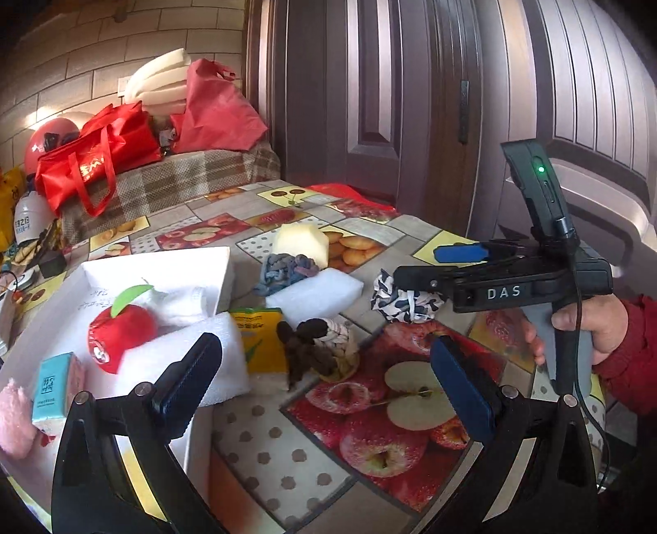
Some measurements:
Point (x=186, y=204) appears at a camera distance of 539 millimeters.
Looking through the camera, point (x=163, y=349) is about 131 millimeters away.
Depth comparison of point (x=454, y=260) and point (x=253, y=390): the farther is point (x=454, y=260).
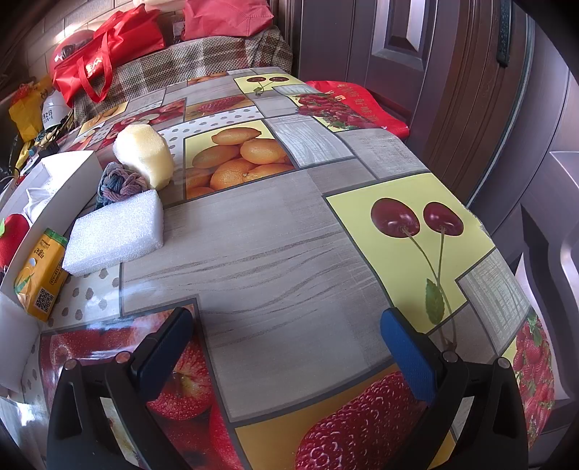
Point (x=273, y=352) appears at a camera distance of 101 millimeters.
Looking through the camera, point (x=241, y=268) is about 130 millimeters away.
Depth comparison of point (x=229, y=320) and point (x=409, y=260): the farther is point (x=409, y=260).
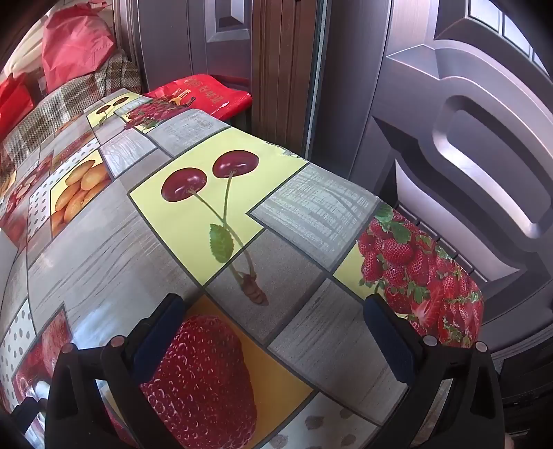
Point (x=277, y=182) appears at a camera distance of 157 millimeters.
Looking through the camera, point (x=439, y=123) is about 224 millimeters away.
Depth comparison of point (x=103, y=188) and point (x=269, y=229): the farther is point (x=103, y=188).
